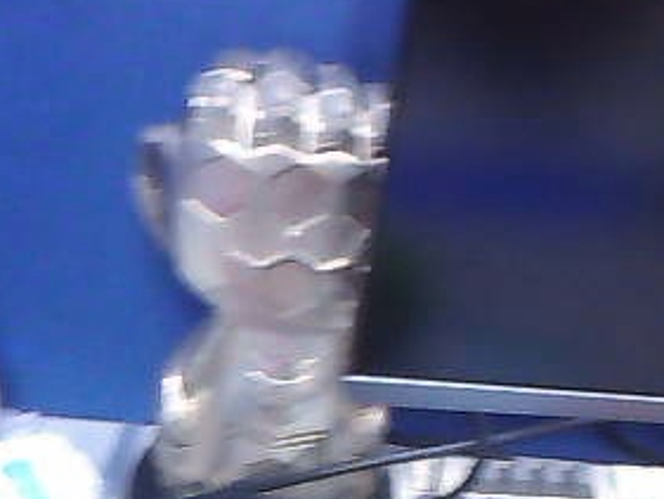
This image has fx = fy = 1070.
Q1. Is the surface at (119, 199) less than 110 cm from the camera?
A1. yep

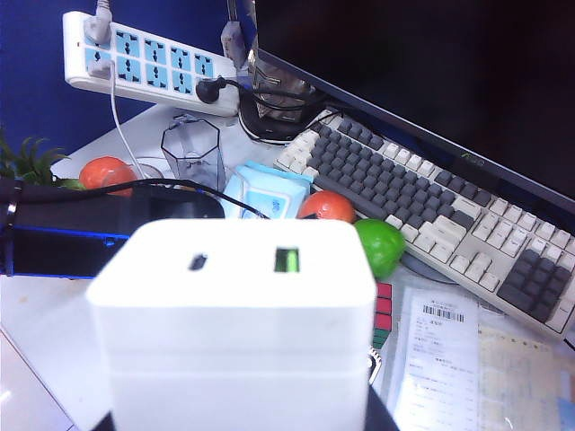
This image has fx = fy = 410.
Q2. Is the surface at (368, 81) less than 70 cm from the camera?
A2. yep

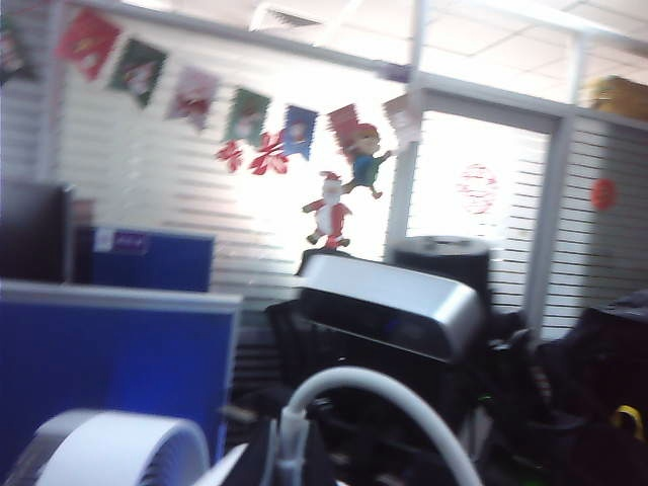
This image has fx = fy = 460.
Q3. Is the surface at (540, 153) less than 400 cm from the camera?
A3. yep

